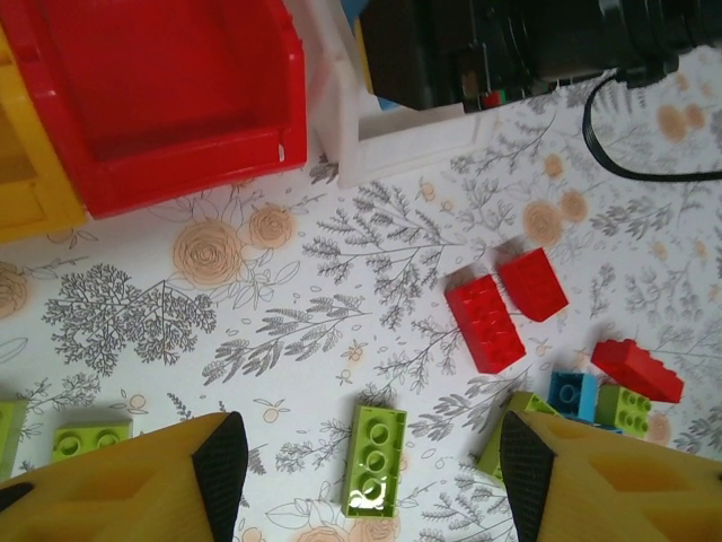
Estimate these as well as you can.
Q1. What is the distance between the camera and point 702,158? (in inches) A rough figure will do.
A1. 18 inches

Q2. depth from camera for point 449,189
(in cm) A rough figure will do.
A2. 33 centimeters

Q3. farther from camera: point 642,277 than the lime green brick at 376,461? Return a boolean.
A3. True

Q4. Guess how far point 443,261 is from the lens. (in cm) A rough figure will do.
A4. 32 centimeters

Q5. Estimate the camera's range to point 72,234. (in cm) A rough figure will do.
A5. 24 centimeters

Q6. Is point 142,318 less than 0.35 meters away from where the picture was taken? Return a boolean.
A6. True

